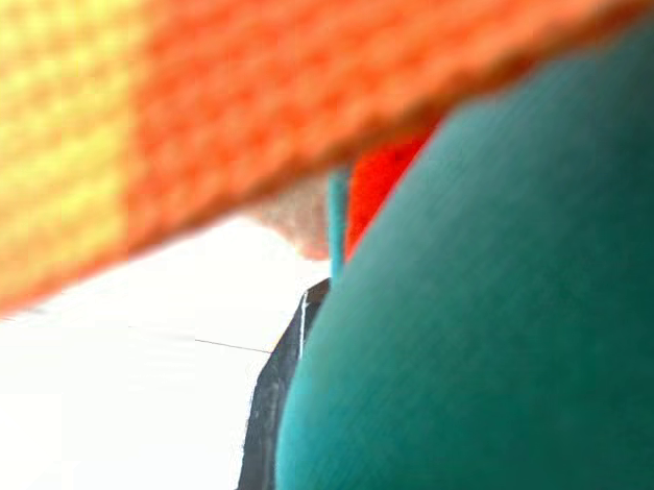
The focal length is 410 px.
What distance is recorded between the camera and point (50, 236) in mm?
57

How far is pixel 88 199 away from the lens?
5.6cm

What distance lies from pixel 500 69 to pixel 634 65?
0.015 meters

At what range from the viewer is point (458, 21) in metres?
0.054

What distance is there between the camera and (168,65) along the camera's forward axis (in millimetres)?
52

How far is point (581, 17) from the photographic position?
0.044 m

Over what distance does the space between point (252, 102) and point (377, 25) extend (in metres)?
0.017

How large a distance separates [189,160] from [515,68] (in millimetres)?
44

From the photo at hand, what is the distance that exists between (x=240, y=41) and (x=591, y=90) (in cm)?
4.1

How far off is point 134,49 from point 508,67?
0.158 ft

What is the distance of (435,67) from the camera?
5.1 cm

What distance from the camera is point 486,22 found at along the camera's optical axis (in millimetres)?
53

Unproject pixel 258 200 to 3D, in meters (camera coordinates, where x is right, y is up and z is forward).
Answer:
(-0.009, 0.006, 0.051)

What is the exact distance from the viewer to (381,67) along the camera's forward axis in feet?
0.140

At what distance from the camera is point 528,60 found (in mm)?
52

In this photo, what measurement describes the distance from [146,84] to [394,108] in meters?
0.033

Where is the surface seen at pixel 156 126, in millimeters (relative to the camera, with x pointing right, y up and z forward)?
(-22, 15, 53)

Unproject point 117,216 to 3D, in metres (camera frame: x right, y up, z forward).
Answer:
(-0.028, 0.004, 0.055)
